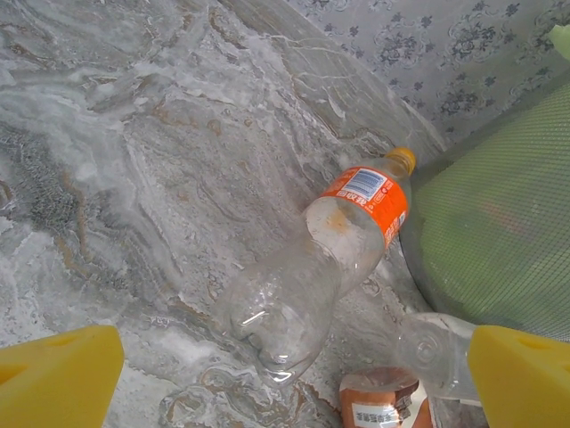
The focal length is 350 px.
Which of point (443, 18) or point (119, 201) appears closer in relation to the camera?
point (119, 201)

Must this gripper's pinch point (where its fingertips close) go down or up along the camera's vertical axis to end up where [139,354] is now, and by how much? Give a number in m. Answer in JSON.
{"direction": "down", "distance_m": 0.051}

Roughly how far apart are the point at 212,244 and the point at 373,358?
0.169 metres

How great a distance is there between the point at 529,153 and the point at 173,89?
0.970ft

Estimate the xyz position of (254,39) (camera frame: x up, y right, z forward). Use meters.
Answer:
(0.184, -0.037, 0.367)

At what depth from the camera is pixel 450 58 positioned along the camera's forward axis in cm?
43.5

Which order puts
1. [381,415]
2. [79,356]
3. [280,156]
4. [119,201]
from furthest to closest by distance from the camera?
1. [280,156]
2. [119,201]
3. [381,415]
4. [79,356]

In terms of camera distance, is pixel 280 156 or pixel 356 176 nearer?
pixel 356 176

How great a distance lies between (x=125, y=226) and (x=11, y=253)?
0.207 feet

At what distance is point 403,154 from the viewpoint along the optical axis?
346 mm

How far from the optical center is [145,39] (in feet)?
0.977

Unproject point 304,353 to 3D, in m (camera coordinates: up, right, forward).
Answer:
(-0.080, 0.009, 0.202)

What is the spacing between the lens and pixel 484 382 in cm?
8.6

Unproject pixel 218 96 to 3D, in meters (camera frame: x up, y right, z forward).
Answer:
(0.107, -0.064, 0.316)

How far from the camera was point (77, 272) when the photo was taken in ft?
0.697

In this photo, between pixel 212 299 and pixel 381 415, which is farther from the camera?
pixel 212 299

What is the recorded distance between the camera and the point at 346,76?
1.400 feet

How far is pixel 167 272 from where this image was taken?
24.0cm

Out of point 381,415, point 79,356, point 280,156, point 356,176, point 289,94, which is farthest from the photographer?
point 289,94

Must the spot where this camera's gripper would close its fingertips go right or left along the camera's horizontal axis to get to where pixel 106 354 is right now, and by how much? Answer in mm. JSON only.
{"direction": "left", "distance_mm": 48}

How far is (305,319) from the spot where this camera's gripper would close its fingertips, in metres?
0.113

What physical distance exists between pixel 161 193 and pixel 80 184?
0.052 m

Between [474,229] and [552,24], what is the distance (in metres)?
0.266

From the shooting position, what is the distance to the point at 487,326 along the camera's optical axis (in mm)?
87

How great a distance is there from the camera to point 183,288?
0.241 meters

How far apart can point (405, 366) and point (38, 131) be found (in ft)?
1.033

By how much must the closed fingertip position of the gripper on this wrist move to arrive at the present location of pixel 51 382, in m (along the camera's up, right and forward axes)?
(0.002, -0.049, -0.024)
